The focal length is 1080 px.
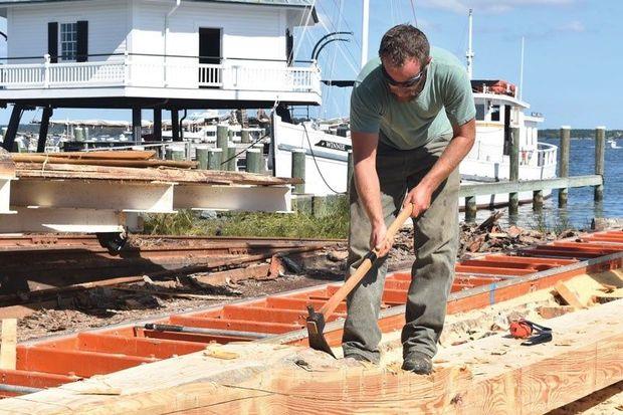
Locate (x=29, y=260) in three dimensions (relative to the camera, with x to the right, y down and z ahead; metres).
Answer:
(-3.43, 0.65, 13.16)

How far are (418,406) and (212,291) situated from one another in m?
7.55

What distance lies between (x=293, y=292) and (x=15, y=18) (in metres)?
24.9

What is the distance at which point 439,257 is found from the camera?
603 cm

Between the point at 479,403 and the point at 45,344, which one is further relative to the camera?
the point at 45,344

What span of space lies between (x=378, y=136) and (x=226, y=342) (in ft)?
8.28

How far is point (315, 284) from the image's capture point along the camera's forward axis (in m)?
13.2

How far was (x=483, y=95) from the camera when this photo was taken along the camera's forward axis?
4025 cm

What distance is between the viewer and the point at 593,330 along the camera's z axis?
7000mm

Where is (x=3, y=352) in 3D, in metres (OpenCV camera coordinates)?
(-1.94, 0.91, 6.82)

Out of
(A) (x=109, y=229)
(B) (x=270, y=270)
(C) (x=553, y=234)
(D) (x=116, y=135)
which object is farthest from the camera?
(D) (x=116, y=135)

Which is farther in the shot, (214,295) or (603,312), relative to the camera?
(214,295)

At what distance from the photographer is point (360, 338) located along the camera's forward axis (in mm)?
5859

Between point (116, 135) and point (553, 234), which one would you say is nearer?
point (553, 234)

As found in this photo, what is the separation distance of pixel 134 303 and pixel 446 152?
250 inches

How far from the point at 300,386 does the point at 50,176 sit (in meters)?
6.10

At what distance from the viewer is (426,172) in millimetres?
6105

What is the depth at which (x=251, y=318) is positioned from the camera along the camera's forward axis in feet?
29.3

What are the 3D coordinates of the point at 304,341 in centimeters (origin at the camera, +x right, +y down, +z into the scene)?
(-4, 89, 718)

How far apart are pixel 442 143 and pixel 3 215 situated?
6191 mm

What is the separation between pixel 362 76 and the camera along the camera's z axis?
226 inches

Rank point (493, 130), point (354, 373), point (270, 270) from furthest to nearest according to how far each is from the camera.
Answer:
point (493, 130)
point (270, 270)
point (354, 373)

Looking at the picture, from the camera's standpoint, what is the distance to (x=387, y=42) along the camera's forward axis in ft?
17.6
